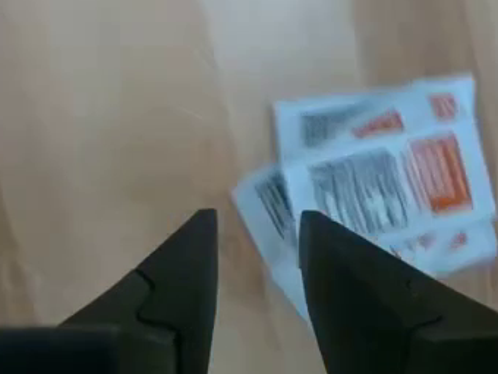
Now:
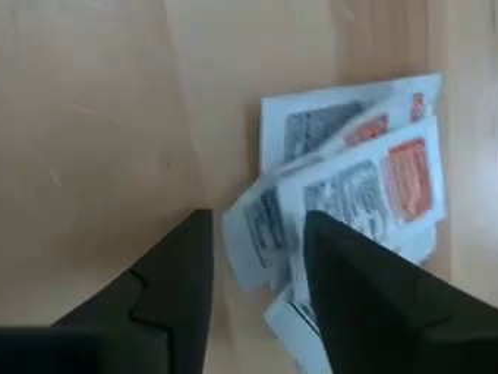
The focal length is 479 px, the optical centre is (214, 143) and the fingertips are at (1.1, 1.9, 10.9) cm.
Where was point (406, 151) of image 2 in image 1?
[432, 146]
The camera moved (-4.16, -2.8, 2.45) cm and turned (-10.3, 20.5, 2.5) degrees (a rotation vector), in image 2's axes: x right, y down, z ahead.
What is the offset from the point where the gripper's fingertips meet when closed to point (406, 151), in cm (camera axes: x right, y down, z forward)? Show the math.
Same point in image 1: (432, 146)
Lens distortion: small
Corrected for the turn = (432, 146) rotated by (10.3, -20.5, -2.5) degrees = (247, 56)
Shift in x = 247 - 406 = -159 px
Pixels from centre = 247 - 214 = 33 px
Depth = (focal length * move right - pixels from centre * move ahead) / shift = (479 * (-4.16) - 33 * 2.45) / (-159) = (-1992.64 - 80.85) / (-159) = -2073.49 / (-159) = 13.0 cm
Right of the camera = (x - centre x) * depth / focal length = (406 - 214) * 13.0 / 479 = 5.2 cm
Down from the camera = (y - centre y) * depth / focal length = (151 - 143) * 13.0 / 479 = 0.2 cm
From the fingertips = (right, down, depth) - fingertips = (5.2, 0.2, 13.0) - (1.1, 1.9, 10.9) = (4.1, -1.7, 2.1) cm
Between the fingers? no
